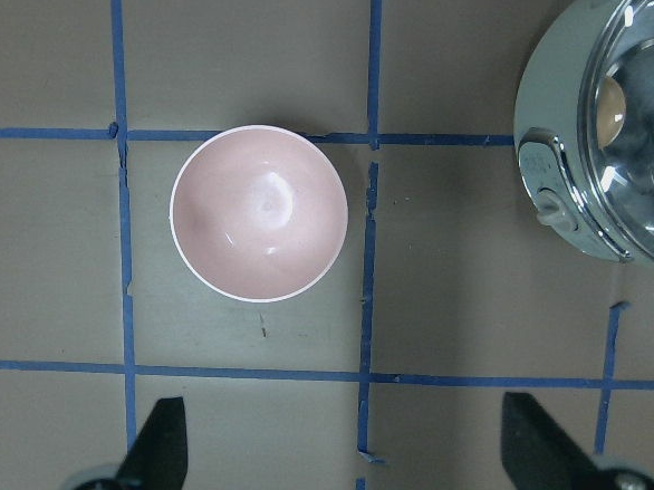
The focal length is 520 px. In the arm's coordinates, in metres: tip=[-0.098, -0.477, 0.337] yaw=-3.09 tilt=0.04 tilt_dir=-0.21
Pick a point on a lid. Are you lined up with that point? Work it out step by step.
Lid: pixel (617, 87)
Where the gripper would land: (328, 258)
Offset right in the picture ≈ 0.229 m
Offset up in the picture ≈ 0.133 m
Picture right, in the arm's axes = (cos(yaw), sin(yaw)) = (cos(-3.09), sin(-3.09)) = (-0.999, -0.052)
Picture up, in the arm's axes = (-sin(yaw), cos(yaw)) = (0.052, -0.999)
Move = offset right * picture right + offset up * picture up = 0.229 * (-0.999, -0.052) + 0.133 * (0.052, -0.999) = (-0.222, -0.145) m
Target = tip + move = (-0.098, -0.477) + (-0.222, -0.145) = (-0.320, -0.622) m
Distance to move = sqrt((-0.222)^2 + (-0.145)^2) = 0.265 m
Lined up (within 0.02 m)? 0.265 >= 0.02, so no
